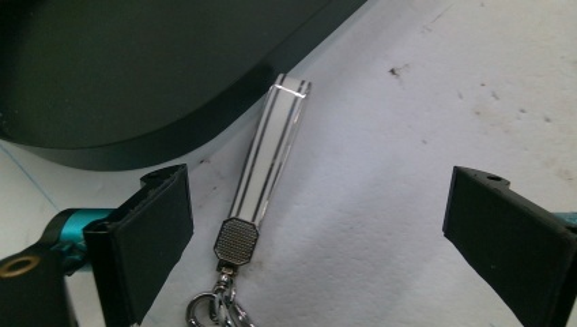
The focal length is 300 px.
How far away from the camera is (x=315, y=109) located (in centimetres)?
15.8

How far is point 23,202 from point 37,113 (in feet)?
0.143

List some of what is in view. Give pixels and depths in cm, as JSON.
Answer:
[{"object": "black oval tray", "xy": [123, 75], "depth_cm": 15.4}, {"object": "silver key fob", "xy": [272, 157], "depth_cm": 13.7}]

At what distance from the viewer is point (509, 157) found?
15.5 cm

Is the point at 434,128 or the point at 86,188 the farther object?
the point at 434,128

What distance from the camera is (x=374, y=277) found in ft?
0.435

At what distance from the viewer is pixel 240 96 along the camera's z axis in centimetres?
13.8

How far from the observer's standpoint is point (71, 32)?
0.161m

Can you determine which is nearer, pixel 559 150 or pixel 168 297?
pixel 168 297

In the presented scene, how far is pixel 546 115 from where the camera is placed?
16.5 centimetres

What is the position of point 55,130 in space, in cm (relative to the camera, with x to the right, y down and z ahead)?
(-11.3, -1.6, 14.2)

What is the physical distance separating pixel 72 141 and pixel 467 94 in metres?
0.209

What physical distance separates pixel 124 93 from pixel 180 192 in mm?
90

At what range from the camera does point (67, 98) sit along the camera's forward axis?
0.148 meters

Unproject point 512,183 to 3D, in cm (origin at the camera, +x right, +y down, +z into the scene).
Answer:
(11.5, 1.0, 15.0)

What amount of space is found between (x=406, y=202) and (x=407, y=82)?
2.73 inches

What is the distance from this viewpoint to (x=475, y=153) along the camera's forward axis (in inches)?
6.10
